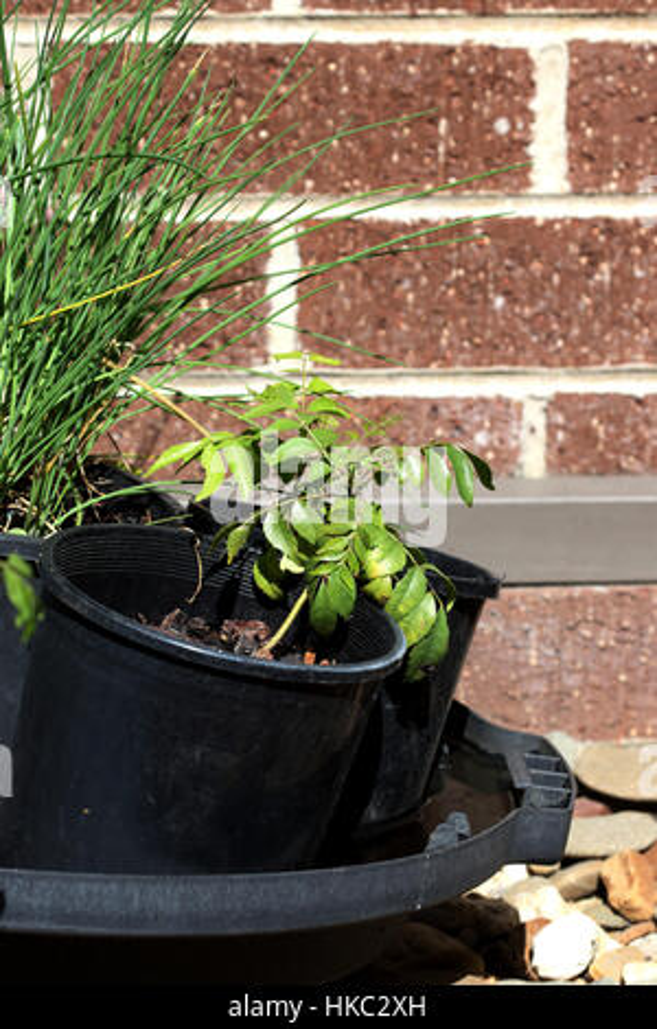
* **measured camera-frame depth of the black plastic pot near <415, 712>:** 848 millimeters
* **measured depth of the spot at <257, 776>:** 717 millimeters
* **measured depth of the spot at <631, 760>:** 1166 millimeters
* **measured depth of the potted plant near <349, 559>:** 771 millimeters
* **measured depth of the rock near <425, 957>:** 1012 millimeters
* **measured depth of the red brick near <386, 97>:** 1095 millimeters
